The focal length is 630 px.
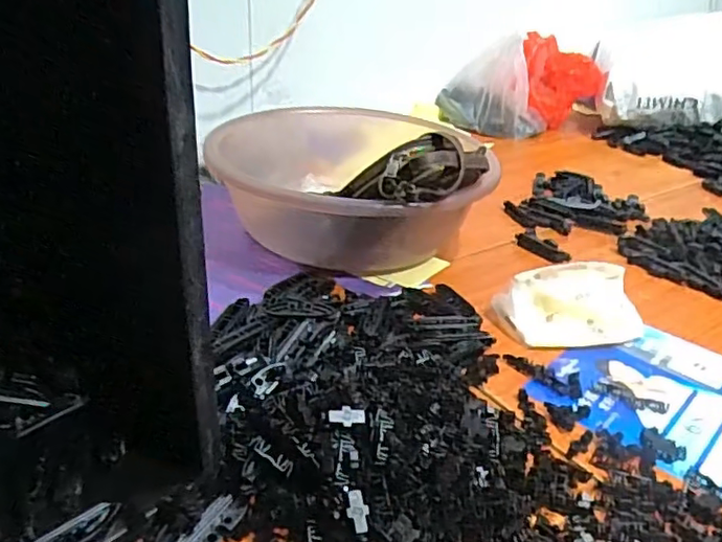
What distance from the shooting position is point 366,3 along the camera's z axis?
1.811m

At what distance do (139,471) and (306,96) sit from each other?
1.421m

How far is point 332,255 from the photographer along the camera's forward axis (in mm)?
759

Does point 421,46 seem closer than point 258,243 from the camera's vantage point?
No

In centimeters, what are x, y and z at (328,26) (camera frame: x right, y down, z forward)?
(-9.2, -68.2, 174.8)

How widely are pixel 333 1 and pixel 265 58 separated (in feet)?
2.467

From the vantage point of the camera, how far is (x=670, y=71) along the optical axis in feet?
4.152

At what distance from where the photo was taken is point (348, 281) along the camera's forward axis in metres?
0.737

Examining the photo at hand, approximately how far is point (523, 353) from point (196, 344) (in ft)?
1.198

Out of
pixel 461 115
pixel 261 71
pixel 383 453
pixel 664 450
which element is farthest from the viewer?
pixel 461 115

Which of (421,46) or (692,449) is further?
(421,46)

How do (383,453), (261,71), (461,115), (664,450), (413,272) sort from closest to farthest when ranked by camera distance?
1. (383,453)
2. (664,450)
3. (413,272)
4. (261,71)
5. (461,115)

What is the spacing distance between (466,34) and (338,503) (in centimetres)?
173.4

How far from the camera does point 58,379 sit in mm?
474

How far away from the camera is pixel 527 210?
942 mm

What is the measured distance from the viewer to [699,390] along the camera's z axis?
0.597m

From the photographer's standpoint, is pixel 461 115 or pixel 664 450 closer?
pixel 664 450

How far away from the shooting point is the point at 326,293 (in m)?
0.694

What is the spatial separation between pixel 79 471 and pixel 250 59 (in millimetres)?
825

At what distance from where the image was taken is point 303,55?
5.665 feet

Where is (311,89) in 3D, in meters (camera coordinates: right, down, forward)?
(-0.138, -0.503, 1.735)

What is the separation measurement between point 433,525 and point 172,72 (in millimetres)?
323

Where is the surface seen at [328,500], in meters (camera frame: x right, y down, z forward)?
(-0.022, 0.153, 0.416)
